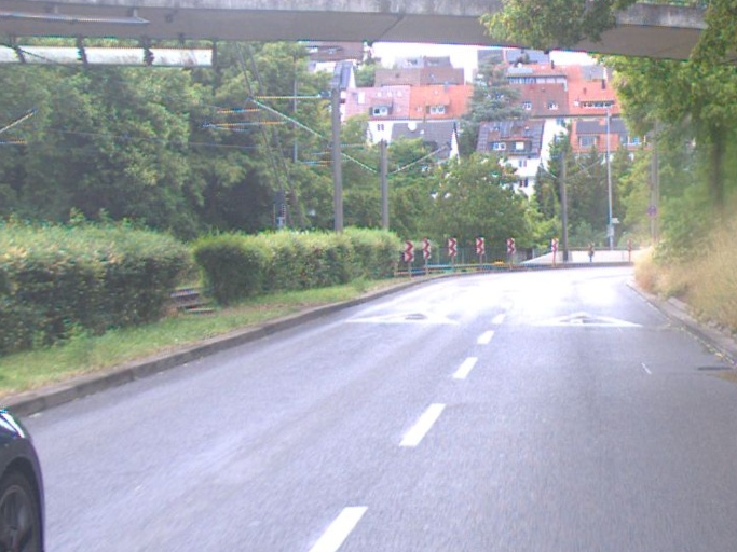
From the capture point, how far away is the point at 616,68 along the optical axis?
137ft

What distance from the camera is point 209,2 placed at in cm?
3087

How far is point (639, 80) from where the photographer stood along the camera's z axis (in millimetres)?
41227

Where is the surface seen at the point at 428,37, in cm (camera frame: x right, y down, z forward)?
(124, -469, 3601)

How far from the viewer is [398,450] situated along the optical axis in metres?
12.0

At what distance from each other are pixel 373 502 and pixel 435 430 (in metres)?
3.55

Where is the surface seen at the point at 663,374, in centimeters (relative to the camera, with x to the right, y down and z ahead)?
(300, 97, 1767)

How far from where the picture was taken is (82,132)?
263 ft

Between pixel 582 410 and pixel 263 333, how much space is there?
11.4 metres

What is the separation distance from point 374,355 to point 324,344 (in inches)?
85.5

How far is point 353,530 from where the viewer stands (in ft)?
29.0

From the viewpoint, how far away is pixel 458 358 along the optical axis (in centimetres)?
2020

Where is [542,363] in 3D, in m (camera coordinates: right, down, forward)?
(1.92, 0.94, 19.40)

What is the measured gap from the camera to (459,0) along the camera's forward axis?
31.4 metres

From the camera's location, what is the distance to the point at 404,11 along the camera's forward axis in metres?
31.3
